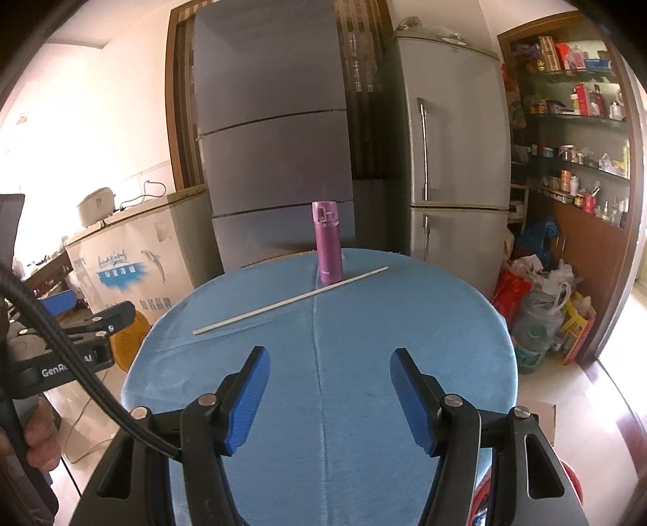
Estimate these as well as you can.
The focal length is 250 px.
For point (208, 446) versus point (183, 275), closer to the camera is point (208, 446).
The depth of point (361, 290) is 64.4 cm.
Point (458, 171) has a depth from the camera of 83.6 cm.
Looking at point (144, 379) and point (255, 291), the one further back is point (255, 291).
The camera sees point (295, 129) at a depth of 75.2 cm.
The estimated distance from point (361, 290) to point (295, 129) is 60.5 cm.
